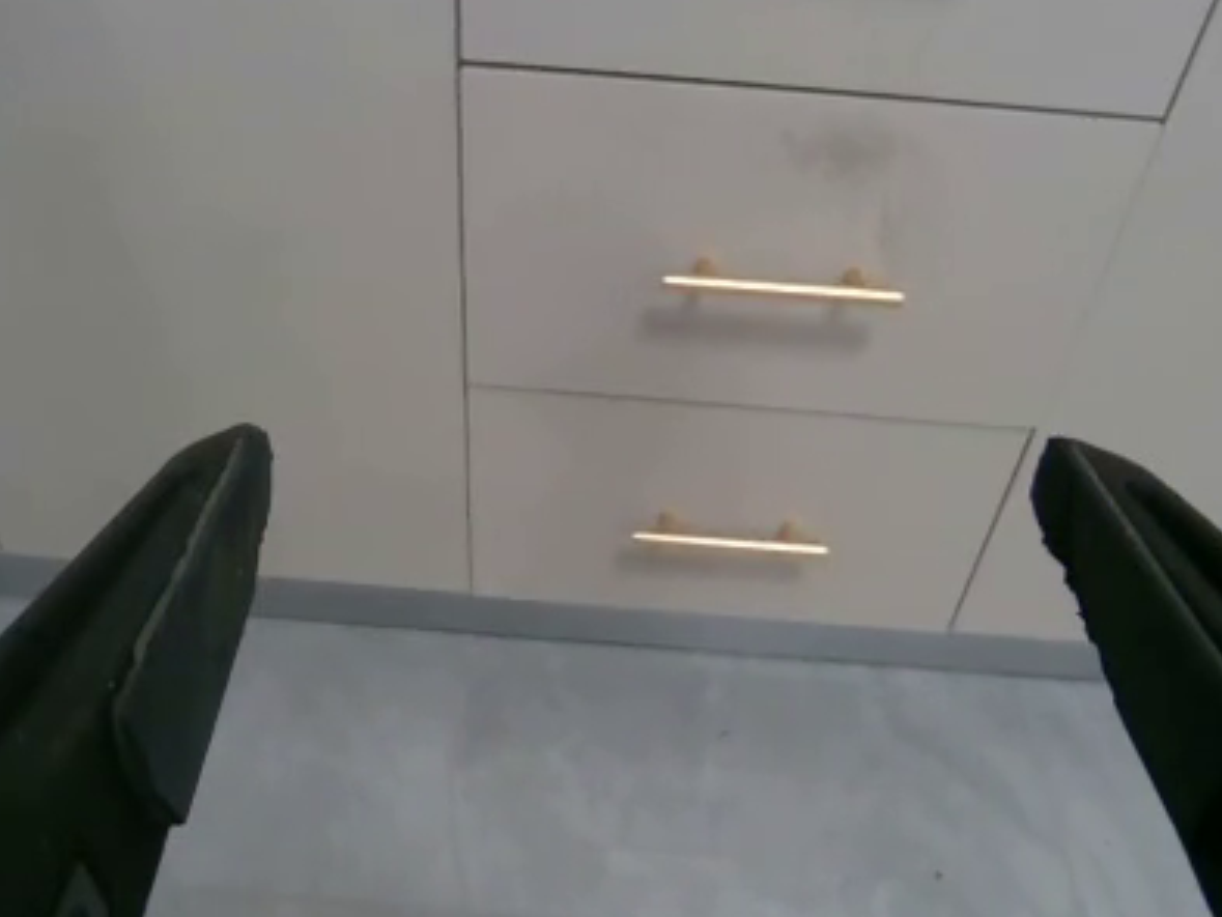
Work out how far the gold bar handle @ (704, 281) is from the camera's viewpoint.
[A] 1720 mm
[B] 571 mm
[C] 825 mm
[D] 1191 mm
[B] 571 mm

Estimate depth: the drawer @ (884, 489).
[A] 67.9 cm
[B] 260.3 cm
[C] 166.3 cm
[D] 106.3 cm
[A] 67.9 cm

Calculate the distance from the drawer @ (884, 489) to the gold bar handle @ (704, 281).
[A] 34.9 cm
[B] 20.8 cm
[B] 20.8 cm

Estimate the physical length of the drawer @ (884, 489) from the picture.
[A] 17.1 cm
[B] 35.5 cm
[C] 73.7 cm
[B] 35.5 cm

